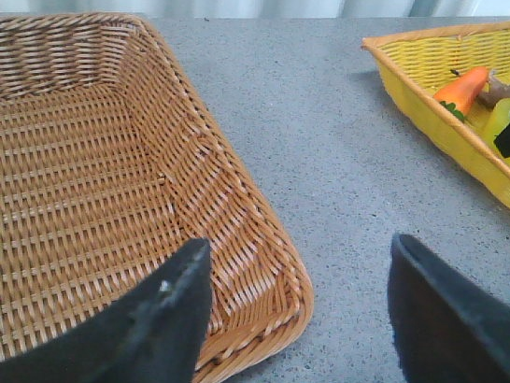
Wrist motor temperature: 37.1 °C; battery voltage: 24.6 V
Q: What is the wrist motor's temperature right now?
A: The wrist motor temperature is 37.1 °C.
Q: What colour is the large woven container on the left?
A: The large woven container is brown.
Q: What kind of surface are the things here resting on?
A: A speckled grey tabletop or counter.
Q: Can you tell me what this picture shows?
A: A large, empty-looking woven basket sits on the left of a speckled surface, with a container holding a few colourful items at the upper right and two blurry dark gripper fingers at the bottom.
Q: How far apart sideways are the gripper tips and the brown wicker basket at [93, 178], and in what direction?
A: About 14.7 cm to the left, I think.
